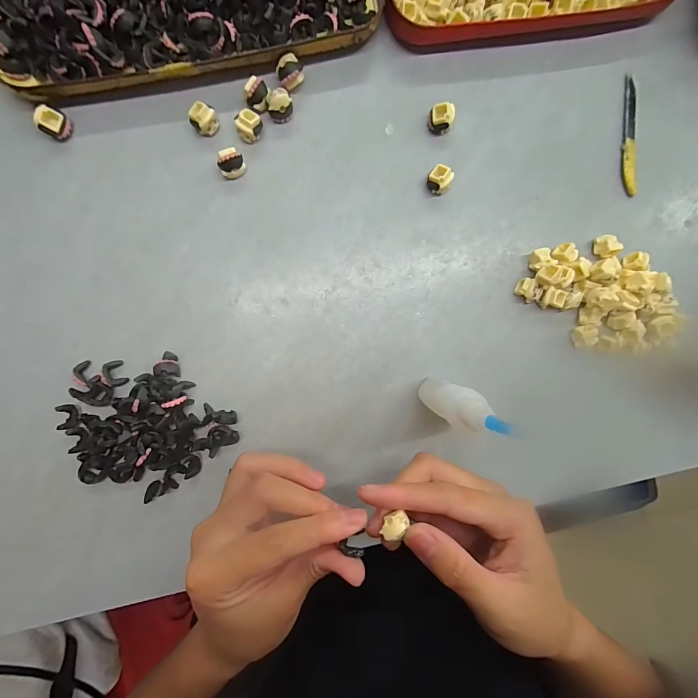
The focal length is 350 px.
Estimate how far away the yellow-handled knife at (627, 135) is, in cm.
24.3
